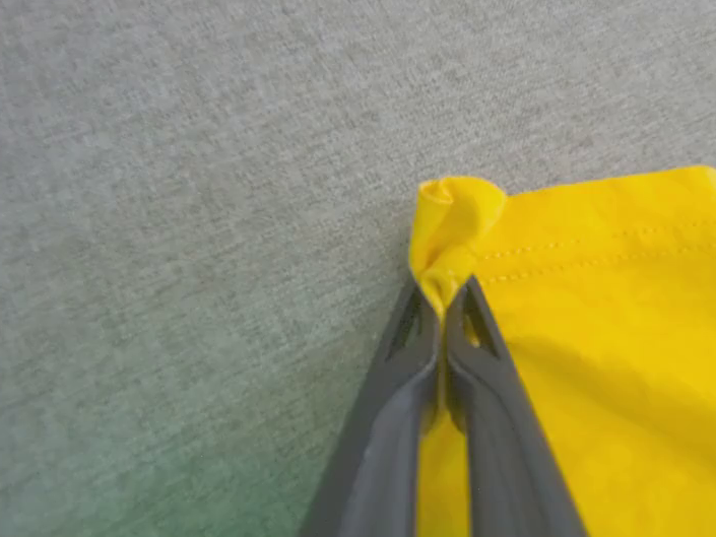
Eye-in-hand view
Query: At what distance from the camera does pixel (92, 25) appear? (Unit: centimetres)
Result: About 10.5 cm
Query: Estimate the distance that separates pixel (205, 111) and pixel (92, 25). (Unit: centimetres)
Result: About 3.0 cm
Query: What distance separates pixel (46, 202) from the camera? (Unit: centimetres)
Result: About 9.7 cm
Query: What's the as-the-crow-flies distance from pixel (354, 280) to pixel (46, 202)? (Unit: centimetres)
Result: About 5.8 cm
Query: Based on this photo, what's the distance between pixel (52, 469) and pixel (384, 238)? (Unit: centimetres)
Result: About 6.9 cm
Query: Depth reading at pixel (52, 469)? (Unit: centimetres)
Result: About 8.8 cm
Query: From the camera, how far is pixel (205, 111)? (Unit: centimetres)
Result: About 10.2 cm
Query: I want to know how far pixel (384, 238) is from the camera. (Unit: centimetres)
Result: About 10.0 cm
